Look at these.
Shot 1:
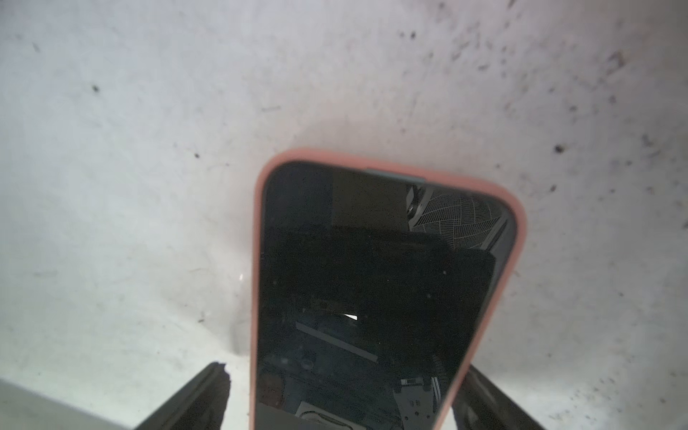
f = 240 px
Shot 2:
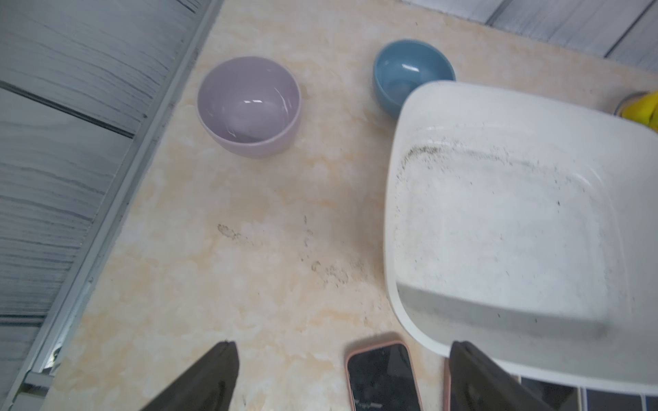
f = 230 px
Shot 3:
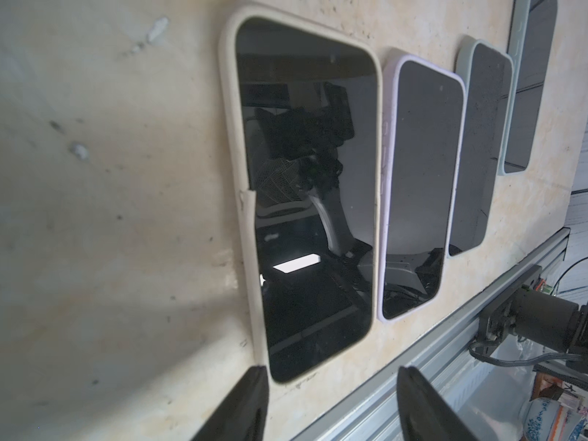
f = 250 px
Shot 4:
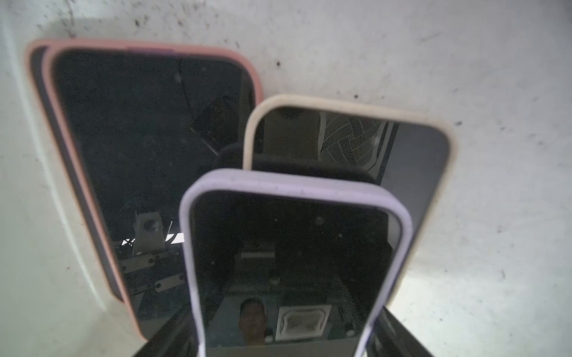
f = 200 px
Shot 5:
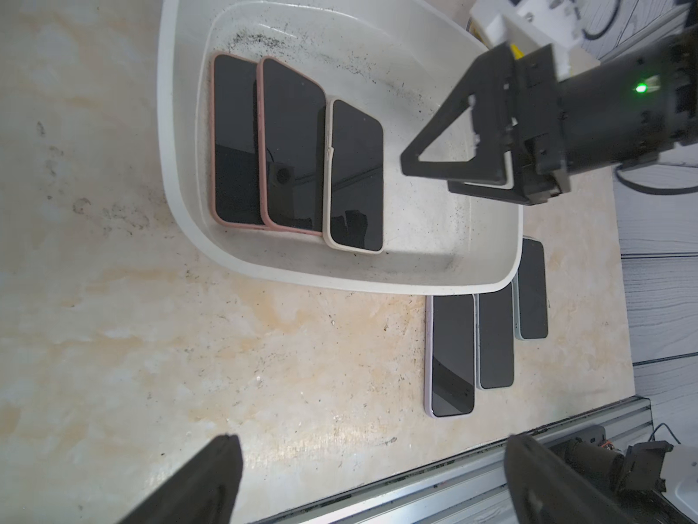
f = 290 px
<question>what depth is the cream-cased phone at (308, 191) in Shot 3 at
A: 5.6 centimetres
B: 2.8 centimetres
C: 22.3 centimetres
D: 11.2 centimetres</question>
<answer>D</answer>
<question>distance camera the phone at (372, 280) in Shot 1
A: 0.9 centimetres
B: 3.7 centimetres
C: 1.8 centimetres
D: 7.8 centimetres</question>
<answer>D</answer>
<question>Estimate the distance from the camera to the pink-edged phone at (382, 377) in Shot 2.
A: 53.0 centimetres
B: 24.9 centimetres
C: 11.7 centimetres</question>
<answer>B</answer>
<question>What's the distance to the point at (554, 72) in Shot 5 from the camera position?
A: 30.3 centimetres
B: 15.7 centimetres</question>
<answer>B</answer>
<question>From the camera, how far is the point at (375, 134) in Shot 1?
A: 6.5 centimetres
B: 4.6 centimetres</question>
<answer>A</answer>
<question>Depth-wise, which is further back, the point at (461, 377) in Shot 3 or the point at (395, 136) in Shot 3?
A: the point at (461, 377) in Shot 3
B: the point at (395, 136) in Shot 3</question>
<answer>A</answer>
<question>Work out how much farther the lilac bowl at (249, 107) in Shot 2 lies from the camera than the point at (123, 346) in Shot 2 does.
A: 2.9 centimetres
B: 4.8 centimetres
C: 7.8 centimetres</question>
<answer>C</answer>
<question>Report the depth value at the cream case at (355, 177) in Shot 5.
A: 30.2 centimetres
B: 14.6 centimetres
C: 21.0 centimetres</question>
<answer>A</answer>
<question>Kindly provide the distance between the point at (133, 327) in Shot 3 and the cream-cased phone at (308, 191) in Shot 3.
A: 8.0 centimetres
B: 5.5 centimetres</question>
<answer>A</answer>
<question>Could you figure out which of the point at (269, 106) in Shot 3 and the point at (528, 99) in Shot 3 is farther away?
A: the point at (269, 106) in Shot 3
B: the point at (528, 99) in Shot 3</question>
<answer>B</answer>
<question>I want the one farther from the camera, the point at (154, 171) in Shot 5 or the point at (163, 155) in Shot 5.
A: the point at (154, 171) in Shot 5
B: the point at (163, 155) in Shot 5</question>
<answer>A</answer>
